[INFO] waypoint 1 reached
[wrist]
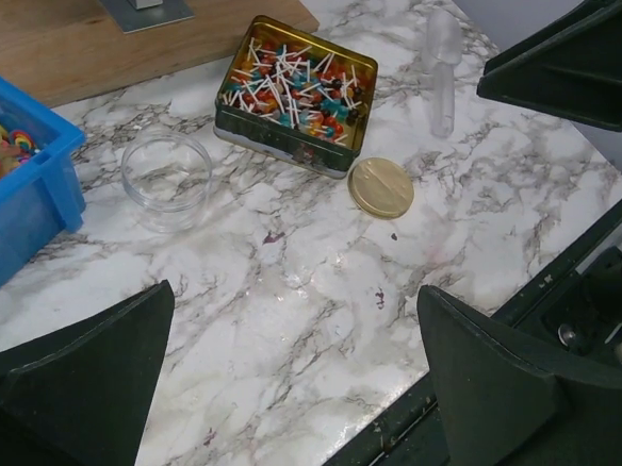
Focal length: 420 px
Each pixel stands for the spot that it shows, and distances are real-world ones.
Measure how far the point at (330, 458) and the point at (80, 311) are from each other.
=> 25.9cm
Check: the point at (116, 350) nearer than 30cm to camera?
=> yes
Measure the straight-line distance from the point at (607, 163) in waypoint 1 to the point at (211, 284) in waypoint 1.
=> 67.5cm
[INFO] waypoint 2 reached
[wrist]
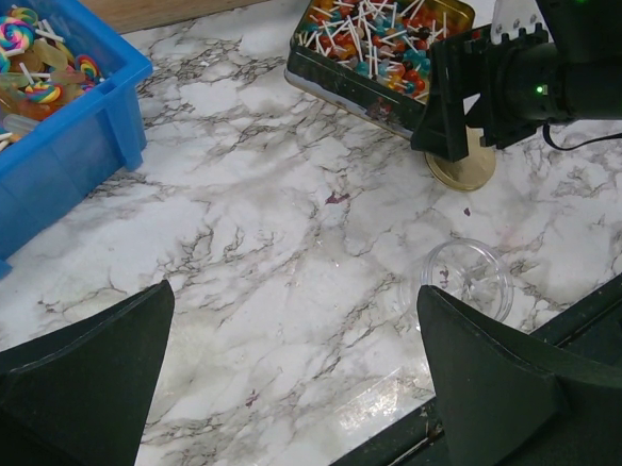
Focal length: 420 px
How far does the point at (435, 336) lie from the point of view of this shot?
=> 13.0cm
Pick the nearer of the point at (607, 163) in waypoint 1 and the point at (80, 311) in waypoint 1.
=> the point at (80, 311) in waypoint 1
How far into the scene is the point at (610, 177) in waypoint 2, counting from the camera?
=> 51.8cm
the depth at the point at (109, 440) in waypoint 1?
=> 10.2cm
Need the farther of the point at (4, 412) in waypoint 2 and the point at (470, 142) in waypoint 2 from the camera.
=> the point at (470, 142) in waypoint 2
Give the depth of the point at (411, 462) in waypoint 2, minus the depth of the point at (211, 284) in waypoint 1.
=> -5.8cm
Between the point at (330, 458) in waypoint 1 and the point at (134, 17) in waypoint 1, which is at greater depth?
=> the point at (134, 17) in waypoint 1
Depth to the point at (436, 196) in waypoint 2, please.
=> 44.8cm
